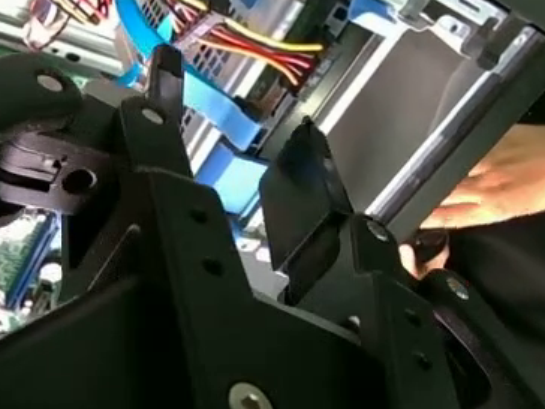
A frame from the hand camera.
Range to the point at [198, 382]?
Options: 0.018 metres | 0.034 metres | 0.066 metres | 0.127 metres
0.066 metres

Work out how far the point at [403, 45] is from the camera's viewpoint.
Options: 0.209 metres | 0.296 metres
0.296 metres

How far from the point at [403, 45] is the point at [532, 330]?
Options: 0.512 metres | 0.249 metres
0.512 metres

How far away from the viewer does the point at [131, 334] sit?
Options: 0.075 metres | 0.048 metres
0.075 metres

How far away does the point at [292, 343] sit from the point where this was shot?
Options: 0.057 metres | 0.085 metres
0.085 metres

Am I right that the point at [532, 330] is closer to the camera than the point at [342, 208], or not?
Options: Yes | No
No

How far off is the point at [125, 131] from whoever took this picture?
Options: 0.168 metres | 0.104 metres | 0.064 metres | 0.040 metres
0.104 metres

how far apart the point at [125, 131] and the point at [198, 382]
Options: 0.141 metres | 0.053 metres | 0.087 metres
0.053 metres

